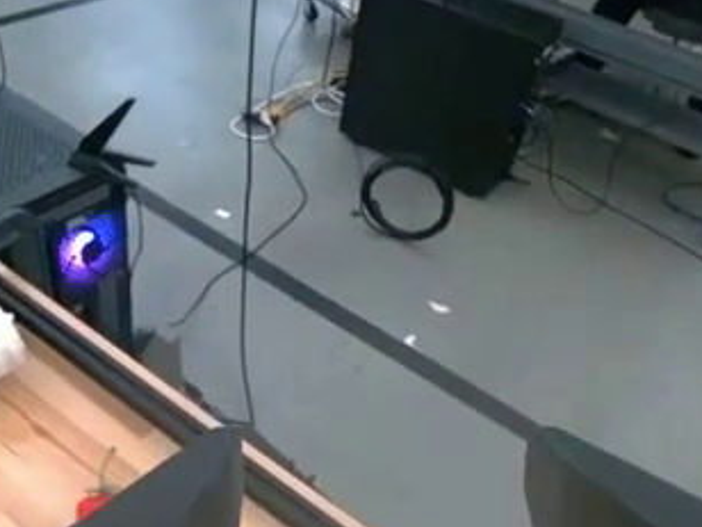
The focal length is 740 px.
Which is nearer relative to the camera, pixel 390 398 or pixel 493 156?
pixel 390 398

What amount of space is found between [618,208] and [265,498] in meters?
2.401

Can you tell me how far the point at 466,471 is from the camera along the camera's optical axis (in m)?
1.695

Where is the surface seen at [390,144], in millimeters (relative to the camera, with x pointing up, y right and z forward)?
(413, 138, 2652)

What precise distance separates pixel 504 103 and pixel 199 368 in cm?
127.8

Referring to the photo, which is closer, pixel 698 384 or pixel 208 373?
pixel 208 373

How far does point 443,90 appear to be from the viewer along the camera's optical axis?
2.446m

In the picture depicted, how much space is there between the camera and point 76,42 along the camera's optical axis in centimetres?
300.8

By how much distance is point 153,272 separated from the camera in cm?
202.2

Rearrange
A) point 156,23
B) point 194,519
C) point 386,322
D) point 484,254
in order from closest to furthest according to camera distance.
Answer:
point 194,519 → point 386,322 → point 484,254 → point 156,23

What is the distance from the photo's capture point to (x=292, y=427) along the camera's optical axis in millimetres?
1695

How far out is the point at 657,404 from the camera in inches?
78.14

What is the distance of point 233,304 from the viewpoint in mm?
1979

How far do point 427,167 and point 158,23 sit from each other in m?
1.610

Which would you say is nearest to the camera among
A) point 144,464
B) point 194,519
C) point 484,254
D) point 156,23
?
point 194,519

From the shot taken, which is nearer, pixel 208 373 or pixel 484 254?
pixel 208 373

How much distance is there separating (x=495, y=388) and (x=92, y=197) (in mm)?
1160

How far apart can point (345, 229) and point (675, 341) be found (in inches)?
41.13

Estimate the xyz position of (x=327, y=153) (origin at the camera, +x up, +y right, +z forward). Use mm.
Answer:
(382, -87, 2646)

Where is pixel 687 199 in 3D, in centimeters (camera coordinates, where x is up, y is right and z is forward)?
(23.6, 126.3, 283.8)

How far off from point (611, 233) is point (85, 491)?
2311 mm

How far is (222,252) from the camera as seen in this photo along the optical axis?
2142 millimetres

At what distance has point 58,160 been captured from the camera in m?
1.177
